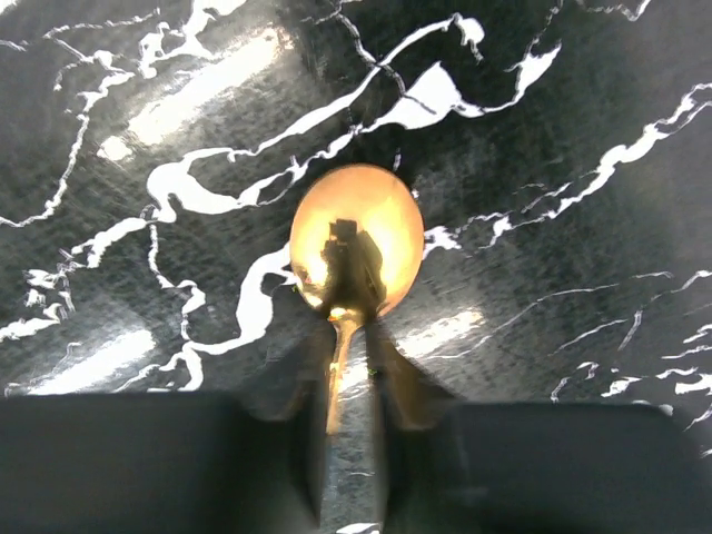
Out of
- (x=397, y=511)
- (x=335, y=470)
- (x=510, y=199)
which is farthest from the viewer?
(x=335, y=470)

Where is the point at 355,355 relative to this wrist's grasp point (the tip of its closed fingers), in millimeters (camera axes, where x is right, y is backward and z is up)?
(1, -10, -12)

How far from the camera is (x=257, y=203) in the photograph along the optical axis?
13.3 centimetres

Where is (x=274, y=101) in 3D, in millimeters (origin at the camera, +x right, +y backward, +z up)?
(-23, -120, 47)

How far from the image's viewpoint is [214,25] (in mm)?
111

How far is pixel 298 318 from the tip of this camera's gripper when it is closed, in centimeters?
1.9

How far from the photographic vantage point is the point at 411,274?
131 mm

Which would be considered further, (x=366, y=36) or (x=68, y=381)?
(x=68, y=381)

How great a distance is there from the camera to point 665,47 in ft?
0.379

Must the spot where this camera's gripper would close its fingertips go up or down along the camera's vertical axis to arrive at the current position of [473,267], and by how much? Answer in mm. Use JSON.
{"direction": "up", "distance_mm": 20}

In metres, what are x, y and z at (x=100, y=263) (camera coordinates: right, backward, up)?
(-0.084, -0.140, 0.003)

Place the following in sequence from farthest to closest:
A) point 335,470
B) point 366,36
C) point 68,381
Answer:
1. point 335,470
2. point 68,381
3. point 366,36

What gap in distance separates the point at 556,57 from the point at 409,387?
9.7 cm

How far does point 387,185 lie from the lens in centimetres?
12.5

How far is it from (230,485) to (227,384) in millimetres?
139

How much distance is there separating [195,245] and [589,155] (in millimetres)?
124

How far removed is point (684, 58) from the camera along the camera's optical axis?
0.117 meters

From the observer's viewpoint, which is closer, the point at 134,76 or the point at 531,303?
the point at 134,76

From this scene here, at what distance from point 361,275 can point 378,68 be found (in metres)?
0.057

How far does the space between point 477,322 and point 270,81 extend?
10.3cm

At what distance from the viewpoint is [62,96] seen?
11.8 cm

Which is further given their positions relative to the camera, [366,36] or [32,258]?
[32,258]

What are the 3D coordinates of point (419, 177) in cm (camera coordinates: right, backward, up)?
(1.9, -13.0, 2.8)

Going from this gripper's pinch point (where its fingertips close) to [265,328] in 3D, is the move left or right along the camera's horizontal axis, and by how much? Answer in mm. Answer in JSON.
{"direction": "left", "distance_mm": 31}

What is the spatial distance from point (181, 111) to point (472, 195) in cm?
8.8

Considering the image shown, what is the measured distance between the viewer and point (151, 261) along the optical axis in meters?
0.140

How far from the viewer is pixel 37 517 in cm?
2.8
